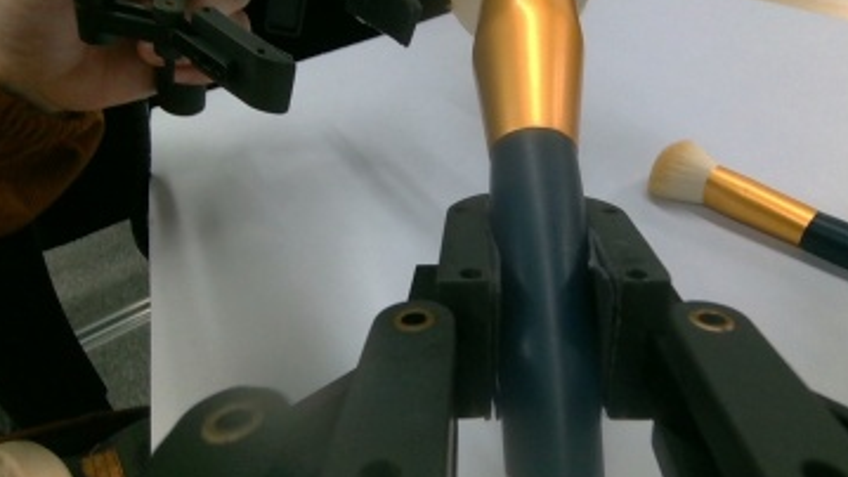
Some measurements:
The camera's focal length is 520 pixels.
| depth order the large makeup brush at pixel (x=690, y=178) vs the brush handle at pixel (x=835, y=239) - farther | the large makeup brush |
